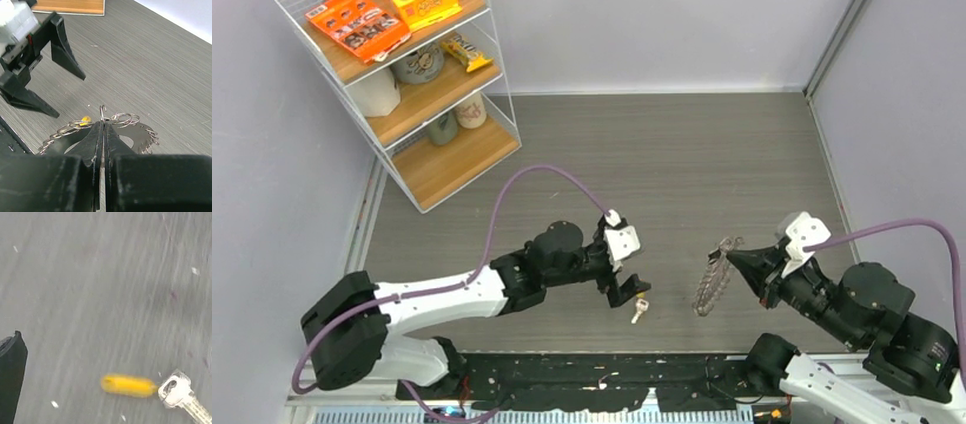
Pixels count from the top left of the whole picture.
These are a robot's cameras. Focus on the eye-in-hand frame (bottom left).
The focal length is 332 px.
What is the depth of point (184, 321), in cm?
31.4
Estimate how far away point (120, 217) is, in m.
0.37
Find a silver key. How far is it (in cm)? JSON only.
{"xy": [187, 399], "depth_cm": 28.5}
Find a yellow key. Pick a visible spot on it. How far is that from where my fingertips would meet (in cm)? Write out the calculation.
Where the fingertips would meet: pixel (121, 346), depth ≈ 14.9 cm
Yellow key: pixel (129, 384), depth ≈ 28.8 cm
Forward = object depth - fingertip depth = 28.8 - 14.9 = 13.9 cm
Right of the fingertips ≈ 0.4 cm
Down from the fingertips ≈ 5.0 cm
Distance = √(forward² + right² + down²) = √(13.9² + 0.4² + 5.0²) = 14.8 cm
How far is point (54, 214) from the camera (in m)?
0.38
